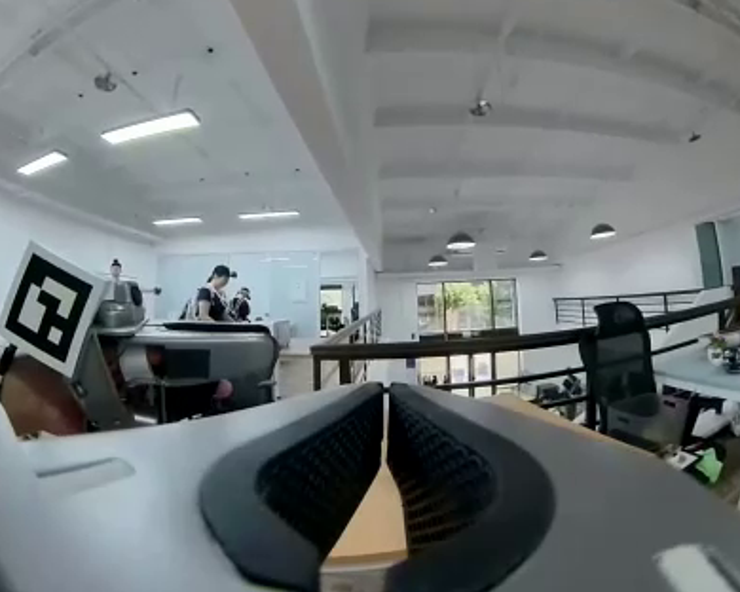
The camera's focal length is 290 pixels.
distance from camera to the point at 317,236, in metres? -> 6.257 m
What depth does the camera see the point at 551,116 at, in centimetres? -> 319.3 cm
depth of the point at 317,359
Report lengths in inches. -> 60.1 in
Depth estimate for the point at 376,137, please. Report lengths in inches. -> 153.9 in
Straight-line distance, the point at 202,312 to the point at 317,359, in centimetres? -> 198.7 cm
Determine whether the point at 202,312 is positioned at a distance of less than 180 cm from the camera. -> no
